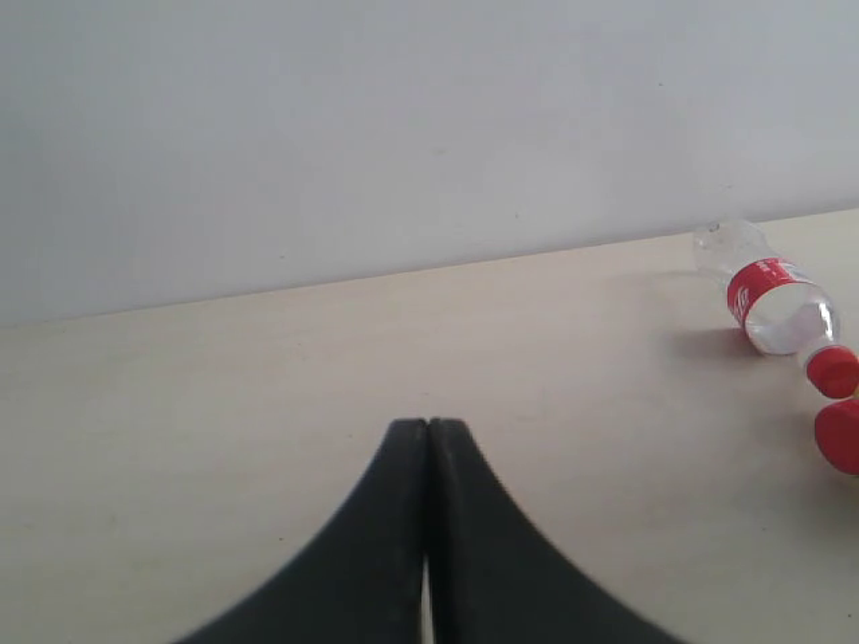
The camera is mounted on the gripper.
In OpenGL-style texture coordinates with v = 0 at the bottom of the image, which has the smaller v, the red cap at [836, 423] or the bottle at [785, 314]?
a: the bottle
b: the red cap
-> b
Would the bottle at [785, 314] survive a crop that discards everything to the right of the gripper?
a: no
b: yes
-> a
